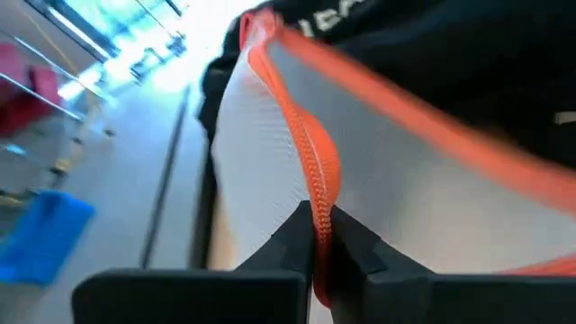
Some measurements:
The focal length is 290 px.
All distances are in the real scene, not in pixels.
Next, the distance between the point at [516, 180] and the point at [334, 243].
Close to 232 millimetres.

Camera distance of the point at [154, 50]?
Somewhere near 2924 millimetres.

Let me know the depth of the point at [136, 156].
The camera is 2138 millimetres from the point at [136, 156].

